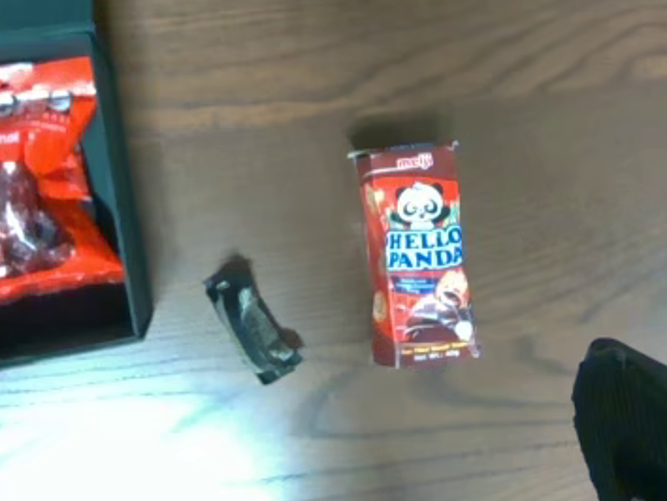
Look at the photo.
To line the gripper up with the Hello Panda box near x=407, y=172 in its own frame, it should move 8.4 centimetres to the right and 9.7 centimetres down.
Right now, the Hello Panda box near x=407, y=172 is 31.6 centimetres from the gripper tips.
